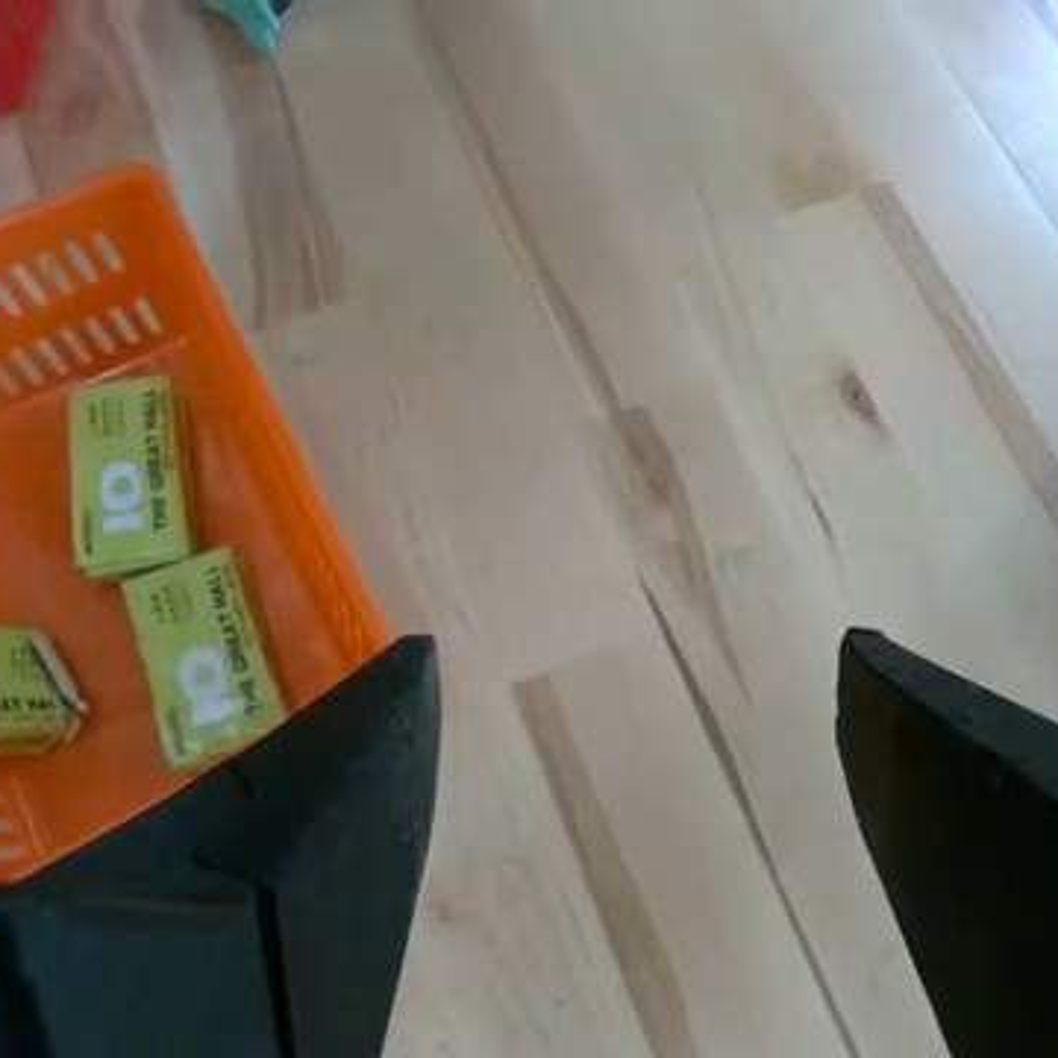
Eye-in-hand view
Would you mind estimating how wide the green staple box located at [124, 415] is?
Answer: approximately 2.8 centimeters
